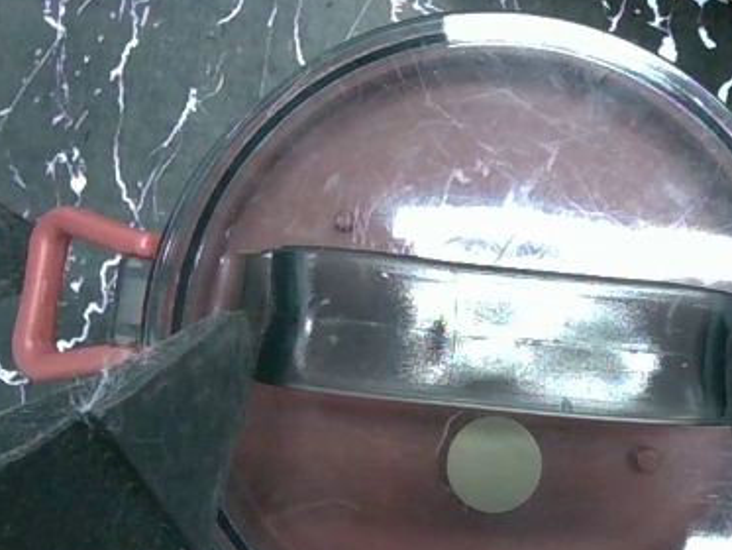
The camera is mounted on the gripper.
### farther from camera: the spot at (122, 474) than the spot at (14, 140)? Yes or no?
no

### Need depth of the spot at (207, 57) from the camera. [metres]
about 0.377m

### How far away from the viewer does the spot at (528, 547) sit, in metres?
about 0.186m

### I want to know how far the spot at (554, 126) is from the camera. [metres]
about 0.182m

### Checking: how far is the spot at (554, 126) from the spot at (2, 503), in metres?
about 0.132m

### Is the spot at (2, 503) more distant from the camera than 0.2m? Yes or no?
no

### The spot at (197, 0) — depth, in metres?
about 0.380m

